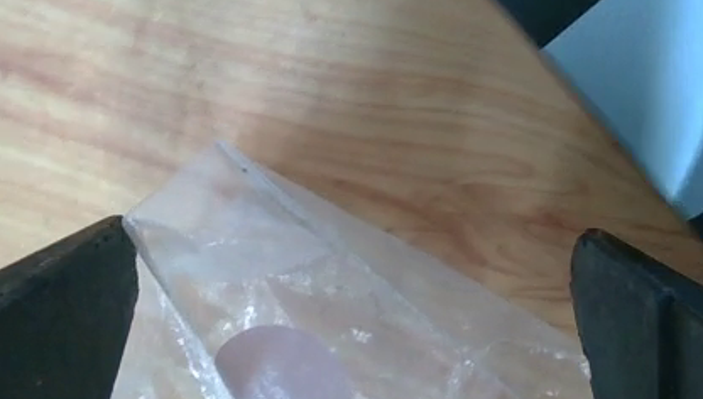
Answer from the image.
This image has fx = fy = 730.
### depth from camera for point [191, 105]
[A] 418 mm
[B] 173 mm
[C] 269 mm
[B]

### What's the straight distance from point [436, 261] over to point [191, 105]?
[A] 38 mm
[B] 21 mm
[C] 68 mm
[C]

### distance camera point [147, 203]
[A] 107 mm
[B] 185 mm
[B]

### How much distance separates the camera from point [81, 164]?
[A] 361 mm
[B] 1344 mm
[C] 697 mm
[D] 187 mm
[D]

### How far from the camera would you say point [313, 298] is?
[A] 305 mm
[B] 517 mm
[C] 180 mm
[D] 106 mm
[C]

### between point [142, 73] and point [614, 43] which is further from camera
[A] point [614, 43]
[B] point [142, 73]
[B]

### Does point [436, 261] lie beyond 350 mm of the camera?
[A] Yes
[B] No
[B]

